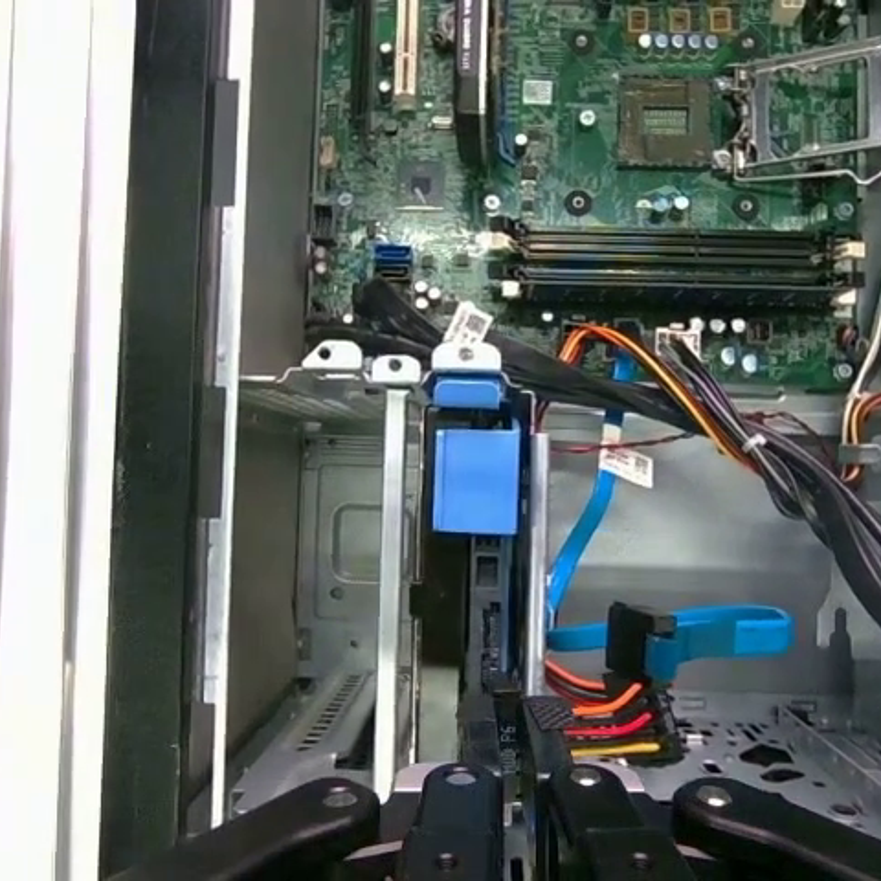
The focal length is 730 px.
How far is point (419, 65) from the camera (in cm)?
32.9
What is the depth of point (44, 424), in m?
0.35
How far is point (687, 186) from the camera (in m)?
0.33
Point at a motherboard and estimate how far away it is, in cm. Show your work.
Location: (527, 160)
Opposite edges: (315, 190), (858, 195)
Apparent size = sqrt((858 - 315)^2 + (195 - 190)^2) = 543 px
Actual size ≈ 24.6 cm
Distance = focal length * actual size / apparent size = 730 * 24.6 / 543 = 33.1 cm
